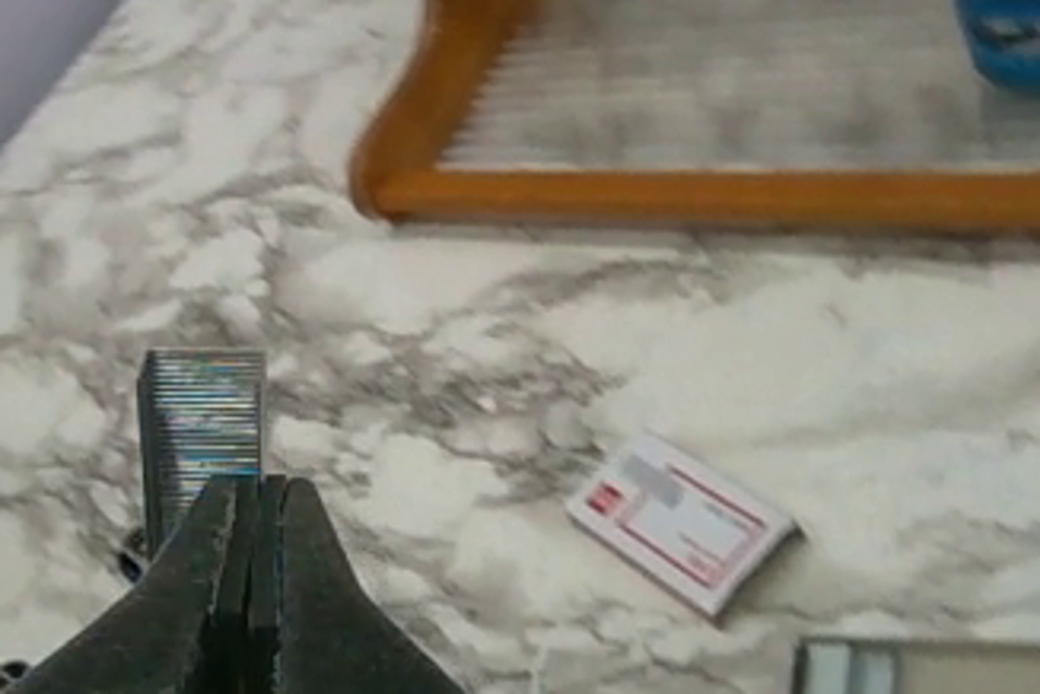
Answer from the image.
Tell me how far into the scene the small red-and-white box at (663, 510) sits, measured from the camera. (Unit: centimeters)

43.8 cm

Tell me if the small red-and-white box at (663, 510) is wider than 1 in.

Yep

